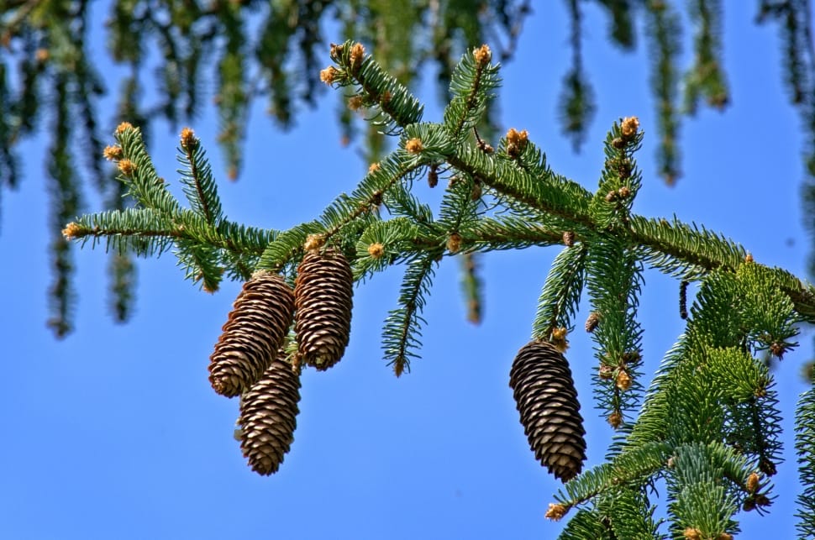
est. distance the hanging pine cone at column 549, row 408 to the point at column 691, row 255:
238 mm.
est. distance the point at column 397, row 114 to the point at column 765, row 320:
343 mm.
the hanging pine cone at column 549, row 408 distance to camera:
1161 mm.
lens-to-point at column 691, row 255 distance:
1305 mm.
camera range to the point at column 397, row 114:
1198 mm.
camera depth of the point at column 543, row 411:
1163 mm.
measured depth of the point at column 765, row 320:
1145 mm.
